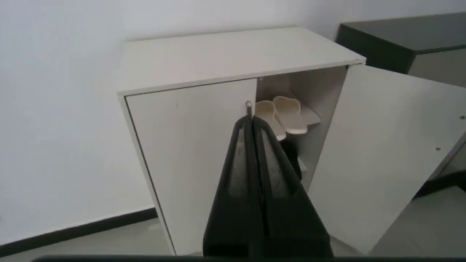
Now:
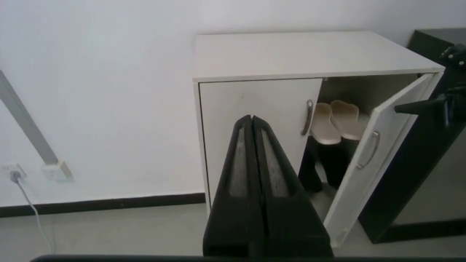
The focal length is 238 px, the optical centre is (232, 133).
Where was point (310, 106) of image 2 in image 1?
[249, 107]
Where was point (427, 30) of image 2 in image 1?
[350, 24]
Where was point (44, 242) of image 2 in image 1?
out of view
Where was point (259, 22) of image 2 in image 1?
[192, 24]
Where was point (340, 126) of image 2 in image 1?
[284, 122]
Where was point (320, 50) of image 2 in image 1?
[254, 49]
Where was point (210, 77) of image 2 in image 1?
[137, 89]
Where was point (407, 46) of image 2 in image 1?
[335, 38]
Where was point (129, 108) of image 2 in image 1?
[60, 128]
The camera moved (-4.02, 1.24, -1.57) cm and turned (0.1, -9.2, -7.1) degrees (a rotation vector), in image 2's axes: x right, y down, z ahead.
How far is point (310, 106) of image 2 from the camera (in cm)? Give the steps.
Same point in image 1: (249, 107)
Lens distortion: small
Corrected for the turn = (249, 107) rotated by (-0.1, 9.2, 7.1) degrees = (291, 112)
Parallax in x = 291 - 310 = -19 px
Pixels from centre = 291 - 232 = 59 px
Depth = (focal length * move right - pixels from centre * move ahead) / parallax = (238 * (-4.02) - 59 * (-1.57)) / (-19) = (-956.76 - (-92.63)) / (-19) = -864.13 / (-19) = 45.5 cm
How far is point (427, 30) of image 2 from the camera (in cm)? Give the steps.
Same point in image 1: (350, 24)
Lens distortion: small
Corrected for the turn = (350, 24) rotated by (-0.1, 9.2, 7.1) degrees = (417, 32)
Parallax in x = 417 - 427 = -10 px
Pixels from centre = 417 - 232 = 185 px
Depth = (focal length * move right - pixels from centre * move ahead) / parallax = (238 * (-4.02) - 185 * (-1.57)) / (-10) = (-956.76 - (-290.45)) / (-10) = -666.31 / (-10) = 66.6 cm
